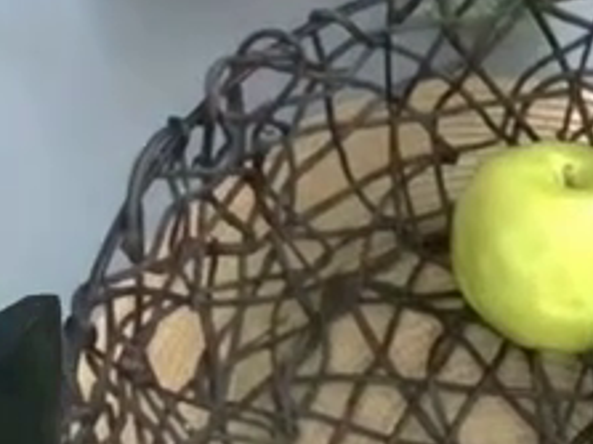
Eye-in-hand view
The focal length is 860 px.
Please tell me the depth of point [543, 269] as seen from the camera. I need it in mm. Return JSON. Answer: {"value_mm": 283}
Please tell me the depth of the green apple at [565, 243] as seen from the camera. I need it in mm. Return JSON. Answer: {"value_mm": 281}
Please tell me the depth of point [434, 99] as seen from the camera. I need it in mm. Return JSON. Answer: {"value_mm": 335}
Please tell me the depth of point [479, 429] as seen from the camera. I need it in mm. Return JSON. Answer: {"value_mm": 330}
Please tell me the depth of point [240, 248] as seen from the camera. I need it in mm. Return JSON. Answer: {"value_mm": 315}
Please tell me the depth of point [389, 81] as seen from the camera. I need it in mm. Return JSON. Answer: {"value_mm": 319}
